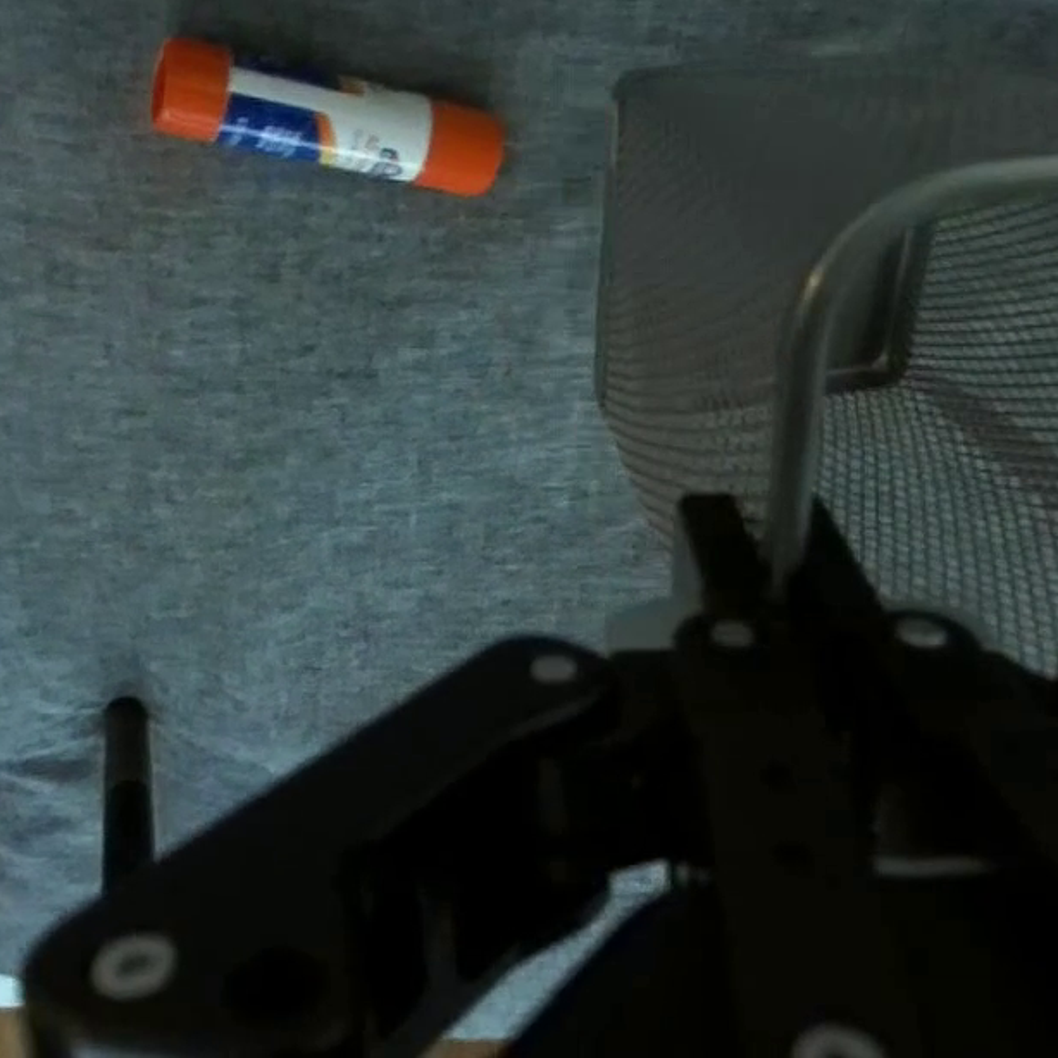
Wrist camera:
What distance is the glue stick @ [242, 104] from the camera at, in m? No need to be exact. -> 0.37 m
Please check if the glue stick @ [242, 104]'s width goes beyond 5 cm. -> no
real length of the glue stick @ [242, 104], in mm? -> 108 mm
